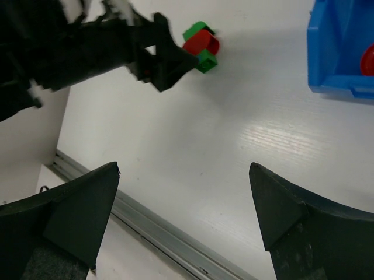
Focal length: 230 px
| gap fingertips the bin at (330, 58) | 21.9cm |
